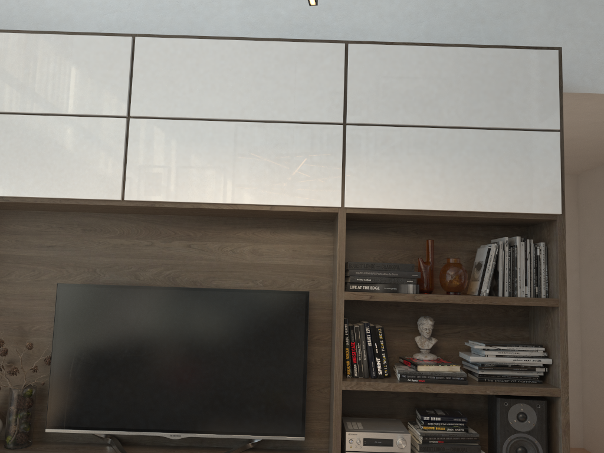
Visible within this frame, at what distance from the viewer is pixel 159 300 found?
2.52 m

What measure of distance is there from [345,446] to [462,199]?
122 centimetres

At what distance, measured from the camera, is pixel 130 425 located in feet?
8.07

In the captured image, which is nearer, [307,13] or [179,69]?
[179,69]

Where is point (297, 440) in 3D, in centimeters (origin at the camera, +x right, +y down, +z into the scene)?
(-2, 106, 258)

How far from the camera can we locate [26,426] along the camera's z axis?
2.48 meters

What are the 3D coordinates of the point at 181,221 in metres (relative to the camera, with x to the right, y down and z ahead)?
(-0.62, -0.03, 2.70)

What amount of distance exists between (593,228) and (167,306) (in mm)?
3717

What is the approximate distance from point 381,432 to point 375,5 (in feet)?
7.12

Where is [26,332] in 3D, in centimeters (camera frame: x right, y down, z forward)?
(-139, 53, 264)

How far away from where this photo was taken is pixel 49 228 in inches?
106

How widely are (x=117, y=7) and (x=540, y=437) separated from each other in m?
2.99

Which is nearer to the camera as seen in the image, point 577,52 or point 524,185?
point 524,185

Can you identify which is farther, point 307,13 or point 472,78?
point 307,13

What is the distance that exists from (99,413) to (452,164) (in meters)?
2.01

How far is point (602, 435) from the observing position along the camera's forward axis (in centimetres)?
425

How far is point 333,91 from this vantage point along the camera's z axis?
2.43 metres

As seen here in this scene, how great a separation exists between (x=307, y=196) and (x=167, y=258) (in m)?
0.83

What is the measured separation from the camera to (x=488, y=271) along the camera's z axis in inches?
96.7

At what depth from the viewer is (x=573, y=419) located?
455cm

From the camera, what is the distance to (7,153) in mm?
2394
